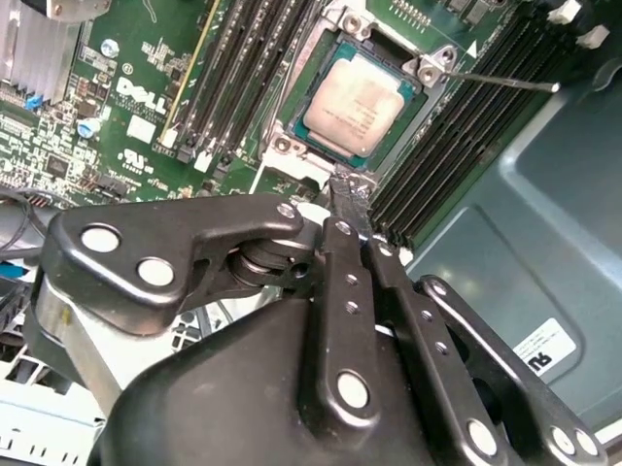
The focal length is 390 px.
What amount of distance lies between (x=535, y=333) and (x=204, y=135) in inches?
7.32

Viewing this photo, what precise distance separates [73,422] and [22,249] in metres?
0.108

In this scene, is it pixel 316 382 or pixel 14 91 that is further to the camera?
pixel 14 91

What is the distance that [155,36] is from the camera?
0.615 ft

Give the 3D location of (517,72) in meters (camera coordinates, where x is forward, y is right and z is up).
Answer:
(0.199, 0.108, 0.083)

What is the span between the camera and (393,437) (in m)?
0.065

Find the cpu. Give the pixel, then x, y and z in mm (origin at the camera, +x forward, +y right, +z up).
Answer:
(360, 104), at (200, 26, 66)

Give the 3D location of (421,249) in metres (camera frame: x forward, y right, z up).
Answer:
(0.256, 0.074, -0.012)

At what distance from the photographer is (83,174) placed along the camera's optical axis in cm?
22.6

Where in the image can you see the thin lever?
(506, 80)

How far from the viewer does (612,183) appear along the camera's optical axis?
6.41 inches

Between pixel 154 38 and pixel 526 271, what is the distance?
0.211 meters

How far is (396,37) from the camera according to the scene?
185mm

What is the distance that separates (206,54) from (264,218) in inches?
4.60

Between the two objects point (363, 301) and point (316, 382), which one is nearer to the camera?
point (316, 382)

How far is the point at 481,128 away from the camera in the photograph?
21.4 cm

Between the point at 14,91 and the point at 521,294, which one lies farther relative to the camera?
the point at 14,91

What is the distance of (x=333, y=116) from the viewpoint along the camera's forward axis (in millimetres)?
202

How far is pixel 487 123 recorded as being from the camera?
0.213m
